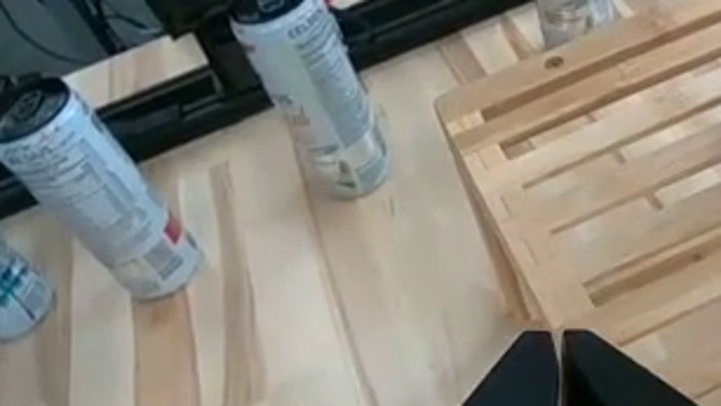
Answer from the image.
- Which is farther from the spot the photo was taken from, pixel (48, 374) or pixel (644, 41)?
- pixel (48, 374)
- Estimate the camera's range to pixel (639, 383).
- 3.2 inches
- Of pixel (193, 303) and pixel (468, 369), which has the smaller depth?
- pixel (468, 369)
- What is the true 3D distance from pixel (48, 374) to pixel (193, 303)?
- 4.2 inches
